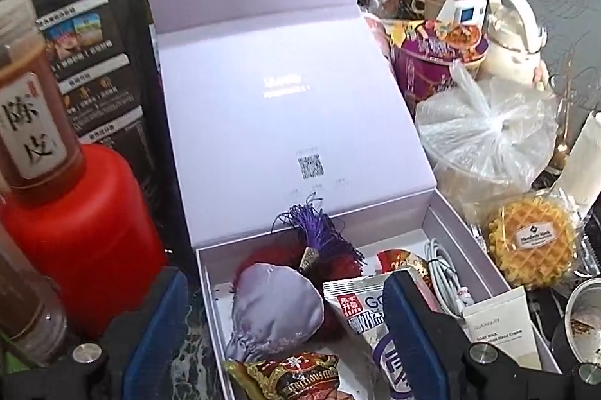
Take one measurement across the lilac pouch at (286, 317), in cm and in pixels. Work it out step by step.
Physical size: about 6.1 cm
Endpoints: (232, 309), (321, 323)
Size in pixels = sqrt((321 - 232)^2 + (323 - 309)^2) = 90 px
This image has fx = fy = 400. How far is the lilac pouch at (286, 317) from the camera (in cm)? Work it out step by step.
Depth = focal length * physical size / size in pixels = 400 * 6.1 / 90 = 27.1 cm
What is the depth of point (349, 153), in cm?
34.6
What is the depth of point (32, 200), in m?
0.210
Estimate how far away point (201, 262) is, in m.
0.306
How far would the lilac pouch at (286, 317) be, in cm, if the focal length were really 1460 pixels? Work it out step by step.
Depth = focal length * physical size / size in pixels = 1460 * 6.1 / 90 = 99.0 cm
